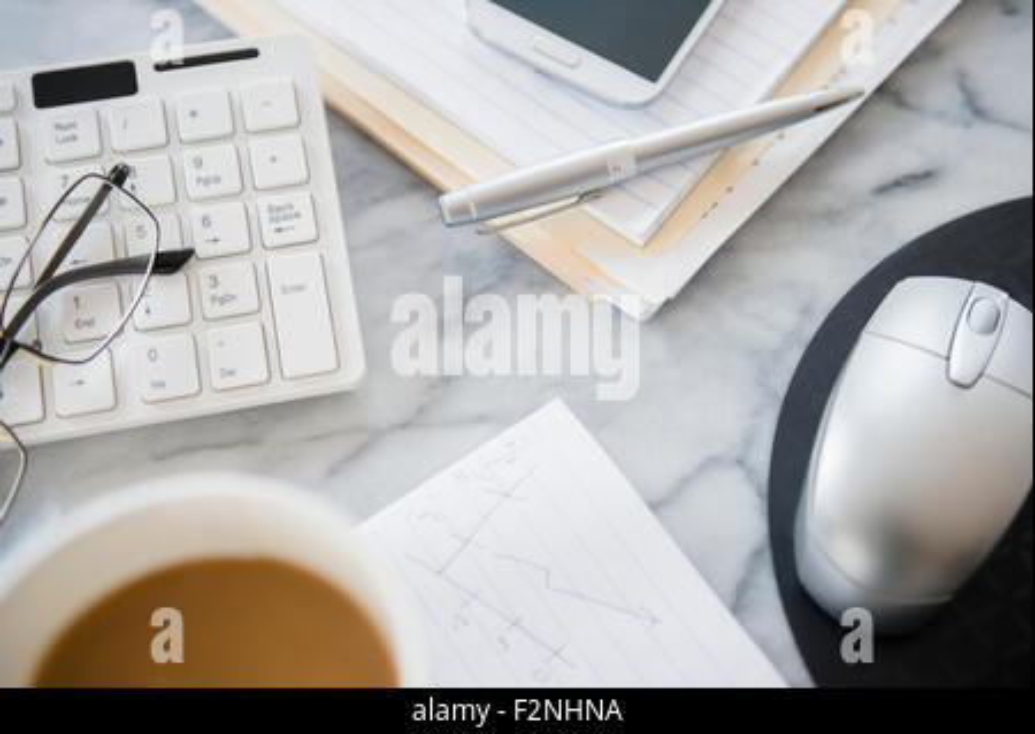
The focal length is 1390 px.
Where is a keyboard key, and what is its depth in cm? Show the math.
Location: (302, 316)
Endpoints: (293, 256), (311, 373)
Size in the image = sqrt((311 - 293)**2 + (373 - 256)**2) = 118 px
Real size ~ 3.4 cm
Distance from the camera = focal length * real size / size in the image = 1390 * 3.4 / 118 = 40.1 cm
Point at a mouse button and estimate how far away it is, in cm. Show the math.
Location: (923, 314)
Endpoints: (868, 330), (969, 295)
Size in the image = sqrt((969 - 868)**2 + (330 - 295)**2) = 107 px
Real size ~ 2.9 cm
Distance from the camera = focal length * real size / size in the image = 1390 * 2.9 / 107 = 37.7 cm
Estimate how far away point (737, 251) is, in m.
0.421
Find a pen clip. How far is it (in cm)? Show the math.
Location: (537, 212)
Endpoints: (477, 231), (603, 192)
Size in the image = sqrt((603 - 477)**2 + (231 - 192)**2) = 132 px
Real size ~ 4.0 cm
Distance from the camera = focal length * real size / size in the image = 1390 * 4.0 / 132 = 42.1 cm
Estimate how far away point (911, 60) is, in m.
0.430
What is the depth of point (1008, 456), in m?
0.352
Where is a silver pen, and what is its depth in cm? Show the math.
Location: (624, 162)
Endpoints: (445, 217), (863, 93)
Size in the image = sqrt((863 - 445)**2 + (217 - 93)**2) = 436 px
Real size ~ 12.5 cm
Distance from the camera = focal length * real size / size in the image = 1390 * 12.5 / 436 = 39.9 cm
